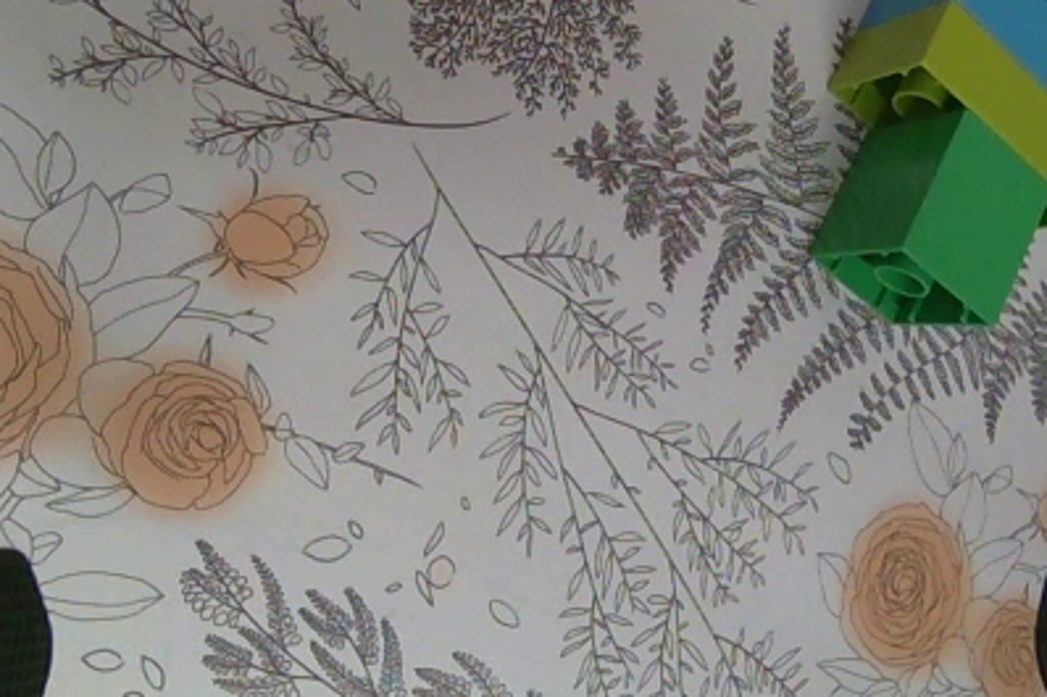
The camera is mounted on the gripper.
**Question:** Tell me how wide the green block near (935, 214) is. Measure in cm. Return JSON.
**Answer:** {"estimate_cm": 4.3}

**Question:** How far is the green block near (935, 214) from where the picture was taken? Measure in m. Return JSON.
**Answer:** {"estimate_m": 0.222}

